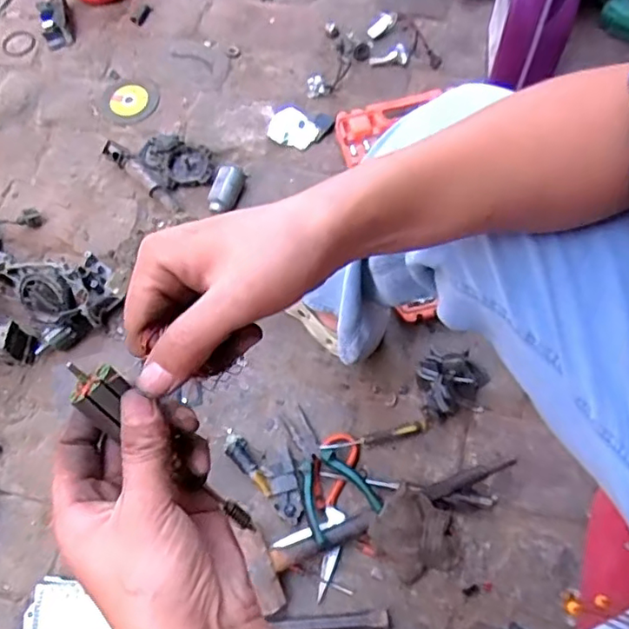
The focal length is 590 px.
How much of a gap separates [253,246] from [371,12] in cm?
95.1

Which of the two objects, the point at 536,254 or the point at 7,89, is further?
the point at 7,89

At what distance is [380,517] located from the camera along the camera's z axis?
0.70m

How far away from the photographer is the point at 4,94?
1.00 metres

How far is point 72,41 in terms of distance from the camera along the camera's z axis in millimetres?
1052

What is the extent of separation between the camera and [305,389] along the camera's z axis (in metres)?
0.81

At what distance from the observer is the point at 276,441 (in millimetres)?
781

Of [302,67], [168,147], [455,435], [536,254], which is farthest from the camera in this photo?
[302,67]

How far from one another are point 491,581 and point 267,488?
11.66 inches

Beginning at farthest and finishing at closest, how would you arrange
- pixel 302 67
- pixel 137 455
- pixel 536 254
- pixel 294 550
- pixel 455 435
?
1. pixel 302 67
2. pixel 455 435
3. pixel 294 550
4. pixel 536 254
5. pixel 137 455

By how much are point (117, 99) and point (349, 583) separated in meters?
0.84

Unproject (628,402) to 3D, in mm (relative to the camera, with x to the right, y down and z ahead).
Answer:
(218, 61, 409)

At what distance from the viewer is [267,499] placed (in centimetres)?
75.9

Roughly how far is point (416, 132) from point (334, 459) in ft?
1.49

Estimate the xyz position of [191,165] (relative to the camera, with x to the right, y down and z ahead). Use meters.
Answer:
(-0.195, -0.237, 0.935)

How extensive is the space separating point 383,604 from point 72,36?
1051 millimetres

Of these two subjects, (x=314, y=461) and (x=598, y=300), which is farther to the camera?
(x=314, y=461)

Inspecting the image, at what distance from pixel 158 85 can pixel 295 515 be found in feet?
2.43

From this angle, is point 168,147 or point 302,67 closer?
point 168,147

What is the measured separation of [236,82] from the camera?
3.305 ft

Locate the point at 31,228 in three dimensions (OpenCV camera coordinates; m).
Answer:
(-0.438, -0.134, 0.912)

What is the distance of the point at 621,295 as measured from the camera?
0.38 metres

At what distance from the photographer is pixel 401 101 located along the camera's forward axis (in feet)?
3.11
